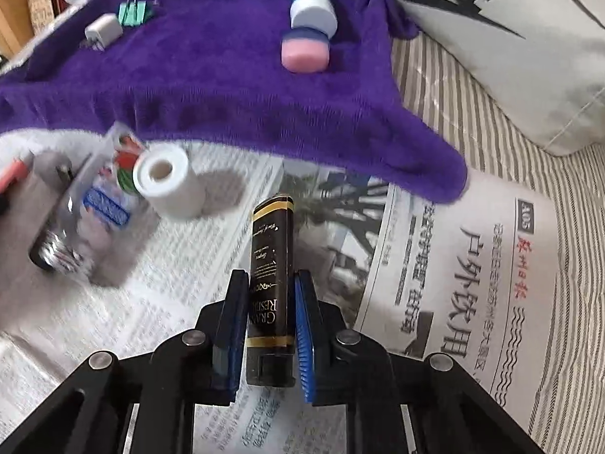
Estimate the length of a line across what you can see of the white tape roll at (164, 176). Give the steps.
Real size: about 2.6 cm
Edges: (143, 197), (193, 172)
Size in the image = sqrt((193 - 143)^2 + (197 - 172)^2) = 56 px
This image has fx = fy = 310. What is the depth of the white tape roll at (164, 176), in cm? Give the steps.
Distance = focal length * real size / size in the image = 310 * 2.6 / 56 = 14.4 cm
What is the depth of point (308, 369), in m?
0.07
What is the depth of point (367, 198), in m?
0.15
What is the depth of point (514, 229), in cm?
13.1
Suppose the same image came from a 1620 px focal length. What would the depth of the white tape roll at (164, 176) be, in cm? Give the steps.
Distance = focal length * real size / size in the image = 1620 * 2.6 / 56 = 75.2 cm
